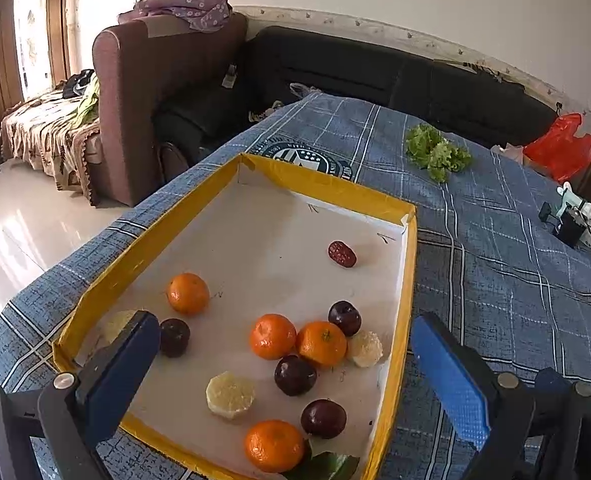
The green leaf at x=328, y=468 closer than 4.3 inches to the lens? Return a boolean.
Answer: False
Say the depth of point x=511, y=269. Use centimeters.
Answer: ~34 centimeters.
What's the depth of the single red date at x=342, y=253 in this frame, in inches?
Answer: ~12 inches.
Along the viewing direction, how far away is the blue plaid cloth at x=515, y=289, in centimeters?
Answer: ~31 centimeters.
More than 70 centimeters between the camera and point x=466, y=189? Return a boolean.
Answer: False
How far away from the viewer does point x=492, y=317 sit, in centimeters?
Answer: ~28 centimeters.
